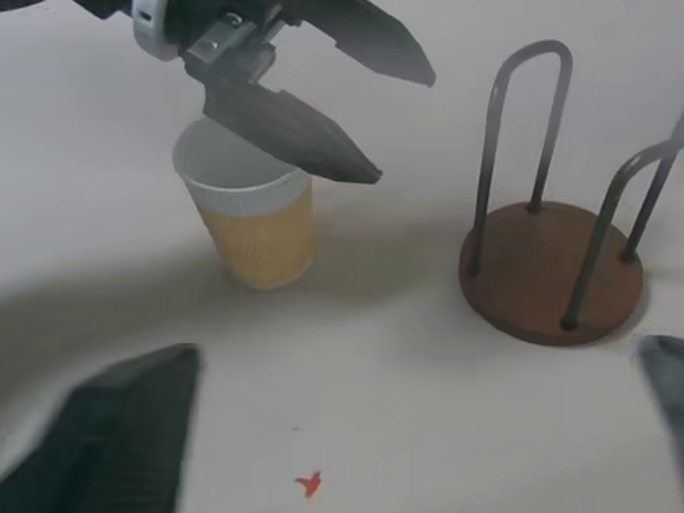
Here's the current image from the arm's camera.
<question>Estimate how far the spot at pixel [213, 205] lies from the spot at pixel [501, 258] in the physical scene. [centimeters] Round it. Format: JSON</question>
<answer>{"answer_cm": 16}</answer>
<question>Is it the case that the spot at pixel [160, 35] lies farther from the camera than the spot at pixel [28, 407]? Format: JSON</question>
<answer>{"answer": false}</answer>
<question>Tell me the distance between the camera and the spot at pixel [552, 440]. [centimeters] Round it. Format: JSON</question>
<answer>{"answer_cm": 30}</answer>
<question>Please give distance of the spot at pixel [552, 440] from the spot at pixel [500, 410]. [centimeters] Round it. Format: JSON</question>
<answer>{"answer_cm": 3}</answer>
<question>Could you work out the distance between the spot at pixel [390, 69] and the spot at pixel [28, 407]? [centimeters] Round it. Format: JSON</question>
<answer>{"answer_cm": 25}</answer>
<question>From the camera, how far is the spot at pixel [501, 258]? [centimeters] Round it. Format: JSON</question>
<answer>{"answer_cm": 37}</answer>
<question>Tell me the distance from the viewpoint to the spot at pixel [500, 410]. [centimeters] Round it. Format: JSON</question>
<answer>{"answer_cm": 31}</answer>
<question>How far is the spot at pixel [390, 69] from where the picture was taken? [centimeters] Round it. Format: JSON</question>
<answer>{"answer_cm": 31}</answer>
